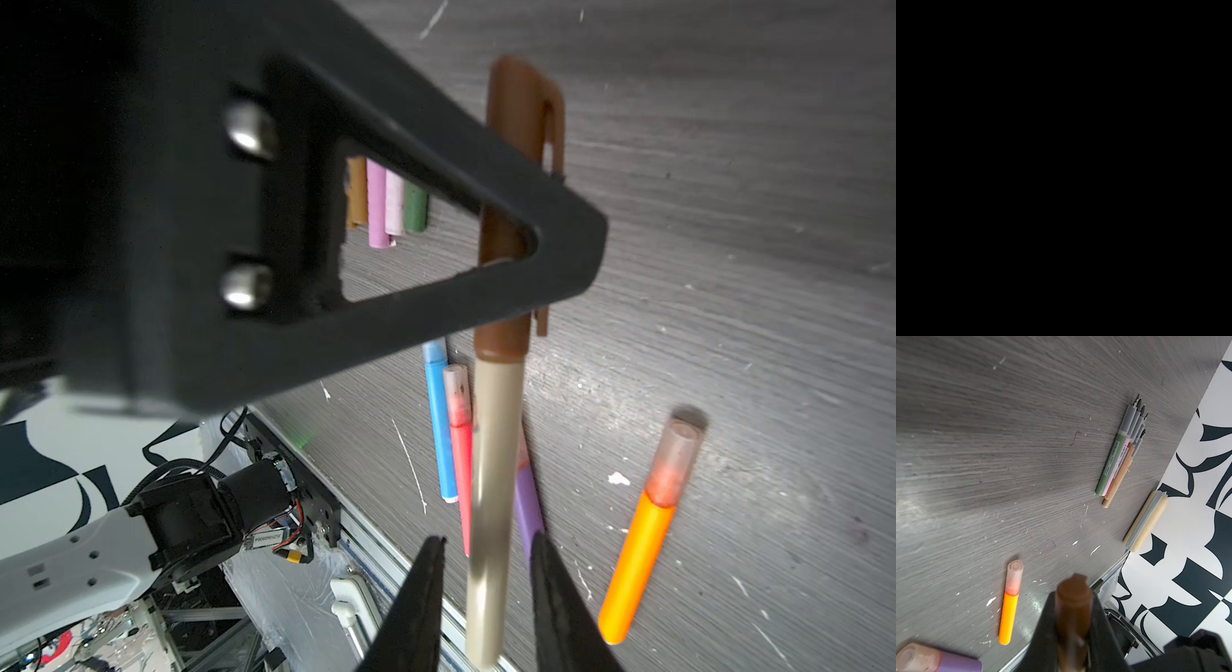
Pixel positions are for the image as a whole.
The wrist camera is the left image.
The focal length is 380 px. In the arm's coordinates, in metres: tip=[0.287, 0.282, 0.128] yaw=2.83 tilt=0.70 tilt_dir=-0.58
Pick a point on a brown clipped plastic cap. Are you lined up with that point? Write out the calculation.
Brown clipped plastic cap: pixel (520, 116)
Where the gripper would land, going straight down: (490, 550)
Gap right in the image ~ 0.000 m
Gap up in the image ~ 0.094 m
Image right, in the arm's axes = (cos(yaw), sin(yaw)) = (cos(2.83), sin(2.83)) = (-0.952, 0.307)
Image up, in the arm's axes = (-sin(yaw), cos(yaw)) = (-0.307, -0.952)
Move = gap right * image right + gap up * image up = 0.000 * (-0.952, 0.307) + 0.094 * (-0.307, -0.952) = (-0.029, -0.089) m
Target = tip + move = (0.287, 0.282) + (-0.029, -0.089) = (0.258, 0.193) m
Distance to move = sqrt((-0.029)**2 + (-0.089)**2) = 0.094 m
Lined up (within 0.02 m)? 0.094 >= 0.02, so no
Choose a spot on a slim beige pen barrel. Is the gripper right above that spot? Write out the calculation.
Slim beige pen barrel: pixel (494, 465)
Where the gripper would land, going straight down: (490, 550)
Gap right in the image ~ -0.001 m
Gap up in the image ~ 0.022 m
Image right, in the arm's axes = (cos(yaw), sin(yaw)) = (cos(2.83), sin(2.83)) = (-0.952, 0.307)
Image up, in the arm's axes = (-sin(yaw), cos(yaw)) = (-0.307, -0.952)
Move = gap right * image right + gap up * image up = -0.001 * (-0.952, 0.307) + 0.022 * (-0.307, -0.952) = (-0.006, -0.021) m
Target = tip + move = (0.287, 0.282) + (-0.006, -0.021) = (0.281, 0.261) m
Distance to move = sqrt((-0.006)**2 + (-0.021)**2) = 0.022 m
Lined up (within 0.02 m)? 0.022 >= 0.02, so no
